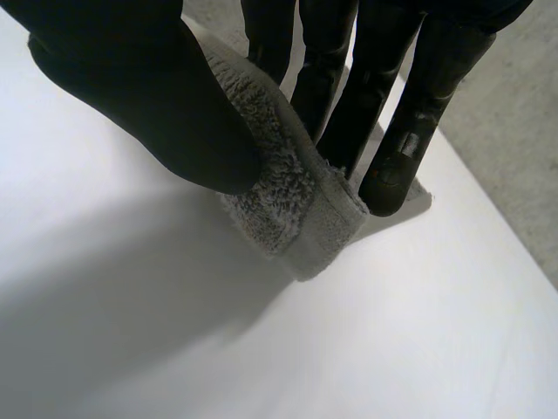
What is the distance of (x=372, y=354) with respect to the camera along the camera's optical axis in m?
0.270

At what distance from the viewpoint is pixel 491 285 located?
0.452 metres

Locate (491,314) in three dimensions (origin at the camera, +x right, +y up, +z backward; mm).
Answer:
(261, -131, -412)

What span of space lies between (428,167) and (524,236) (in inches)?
9.48

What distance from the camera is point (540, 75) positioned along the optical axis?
52.4 cm

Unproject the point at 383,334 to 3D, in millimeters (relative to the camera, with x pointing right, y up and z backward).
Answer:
(90, -108, -288)

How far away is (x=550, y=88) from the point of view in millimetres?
521

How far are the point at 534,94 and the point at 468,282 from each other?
1.110ft

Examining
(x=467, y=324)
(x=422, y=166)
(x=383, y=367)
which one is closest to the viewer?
(x=383, y=367)

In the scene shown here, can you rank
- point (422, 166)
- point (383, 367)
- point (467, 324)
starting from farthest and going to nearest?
1. point (422, 166)
2. point (467, 324)
3. point (383, 367)

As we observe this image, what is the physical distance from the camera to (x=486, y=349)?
36.9cm

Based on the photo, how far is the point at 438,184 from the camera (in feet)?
1.685

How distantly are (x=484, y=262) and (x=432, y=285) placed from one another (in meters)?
0.159

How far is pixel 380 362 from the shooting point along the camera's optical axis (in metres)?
0.271

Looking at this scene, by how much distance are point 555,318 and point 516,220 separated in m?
0.164

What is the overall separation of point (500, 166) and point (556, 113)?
10.7cm

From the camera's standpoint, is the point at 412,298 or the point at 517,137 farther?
the point at 517,137

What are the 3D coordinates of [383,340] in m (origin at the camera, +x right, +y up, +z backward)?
(0.089, -0.112, -0.285)

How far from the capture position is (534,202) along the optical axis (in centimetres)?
57.2

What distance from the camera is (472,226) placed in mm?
514

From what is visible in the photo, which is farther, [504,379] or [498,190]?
[498,190]

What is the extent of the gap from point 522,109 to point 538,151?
0.072 meters
